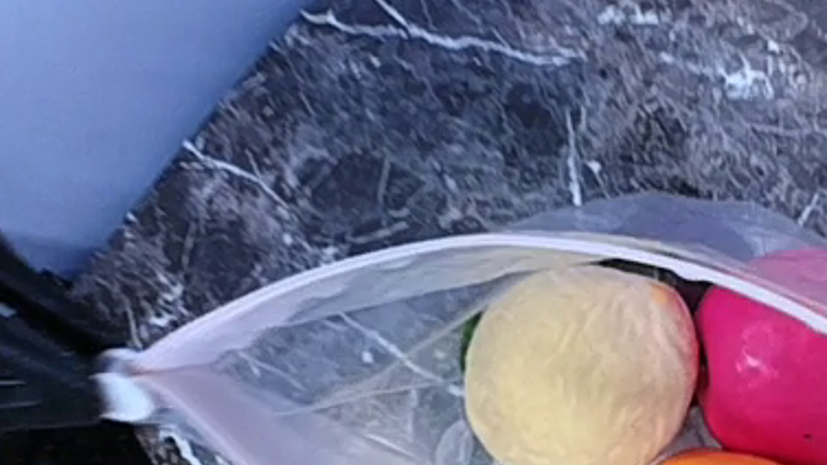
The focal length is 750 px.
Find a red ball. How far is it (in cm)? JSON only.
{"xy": [795, 398], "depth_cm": 20.5}
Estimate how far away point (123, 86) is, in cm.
61.9
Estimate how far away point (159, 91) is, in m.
0.644
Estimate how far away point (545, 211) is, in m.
0.467
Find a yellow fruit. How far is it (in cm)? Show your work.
Pixel: (584, 354)
Endpoints: (466, 377), (696, 377)
Span in the image = 696 - 466 = 230 px
Real span ≈ 7.2 cm
Distance from the camera = focal length * real span / span in the image = 750 * 7.2 / 230 = 23.5 cm
